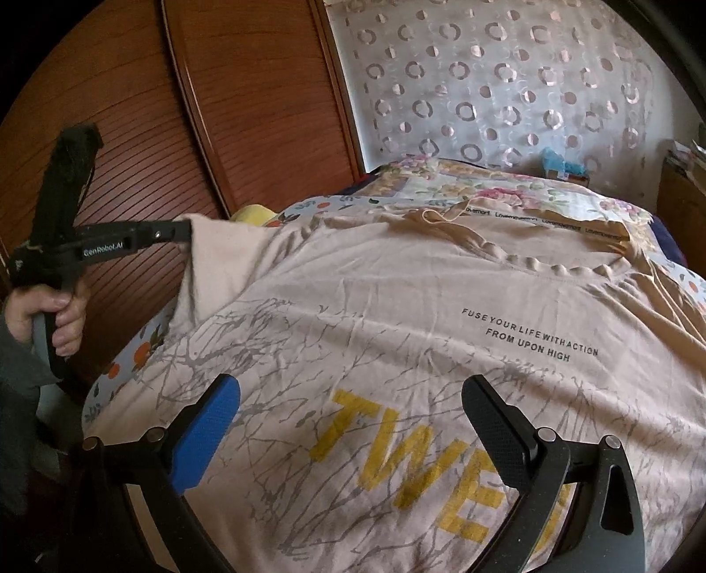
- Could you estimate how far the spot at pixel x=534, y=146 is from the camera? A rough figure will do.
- 133 centimeters.
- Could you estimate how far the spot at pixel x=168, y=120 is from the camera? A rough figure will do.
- 50 centimeters.
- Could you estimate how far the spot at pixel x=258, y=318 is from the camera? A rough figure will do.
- 26 centimeters.
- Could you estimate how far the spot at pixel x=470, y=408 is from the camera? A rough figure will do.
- 10 centimeters.
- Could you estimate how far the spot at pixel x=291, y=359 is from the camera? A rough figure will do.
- 22 centimeters.
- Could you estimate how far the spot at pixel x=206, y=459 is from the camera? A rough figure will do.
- 8 centimeters.
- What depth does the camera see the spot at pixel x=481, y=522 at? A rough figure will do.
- 10 centimeters.
